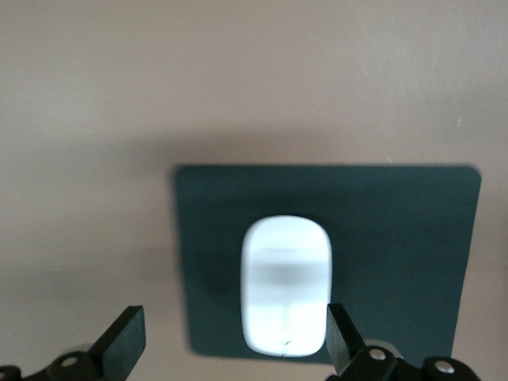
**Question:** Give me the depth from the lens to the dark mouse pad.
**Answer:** around 0.210 m

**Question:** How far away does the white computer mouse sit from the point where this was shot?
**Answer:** around 0.205 m

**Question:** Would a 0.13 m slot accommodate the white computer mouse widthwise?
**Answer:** yes

